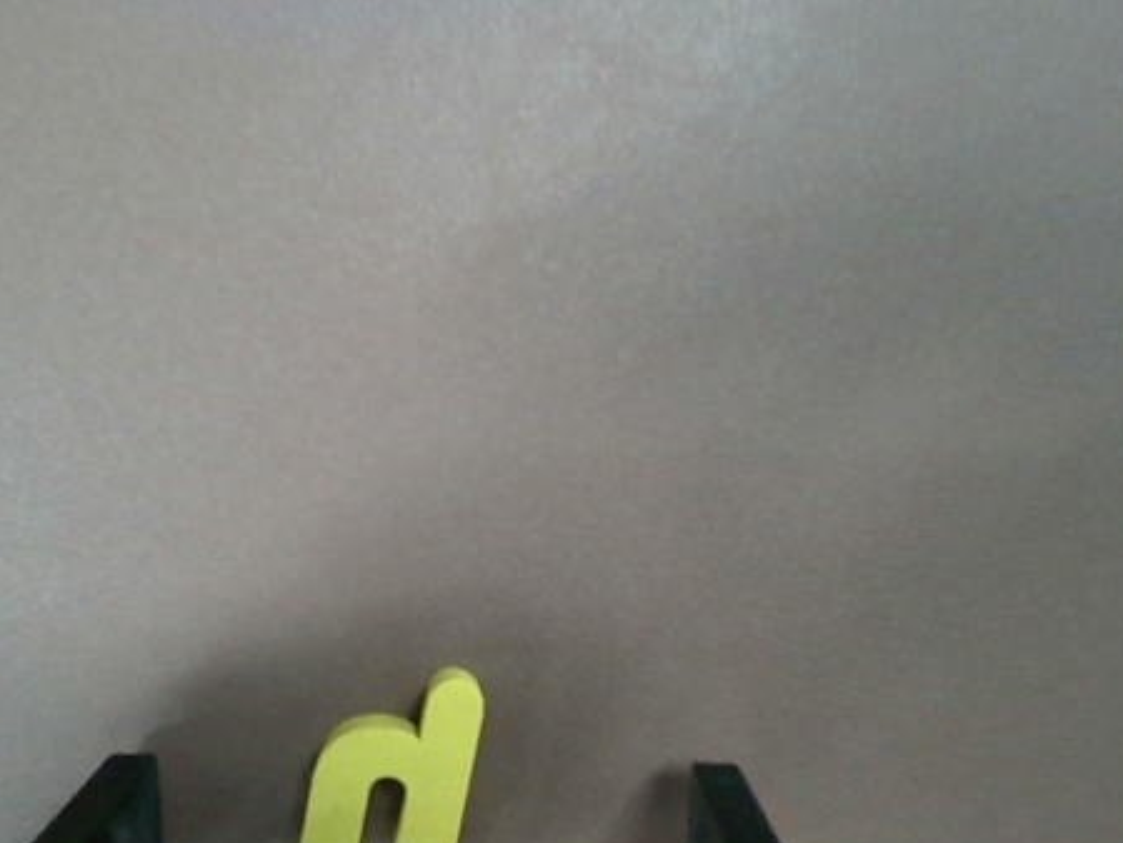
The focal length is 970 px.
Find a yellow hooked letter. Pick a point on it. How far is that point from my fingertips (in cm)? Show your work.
Where the fingertips would meet: pixel (424, 815), depth ≈ 16.4 cm
Yellow hooked letter: pixel (438, 789), depth ≈ 14.4 cm
Ahead = object depth - fingertip depth = 14.4 - 16.4 = -2.0 cm
Right of the fingertips ≈ 0.3 cm
Down from the fingertips ≈ -1.2 cm
Total distance = √(ahead² + right² + down²) = √((-2.0)² + 0.3² + (-1.2)²) = 2.4 cm
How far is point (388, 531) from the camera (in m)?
0.15
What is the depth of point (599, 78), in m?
0.15
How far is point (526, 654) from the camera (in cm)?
15.1
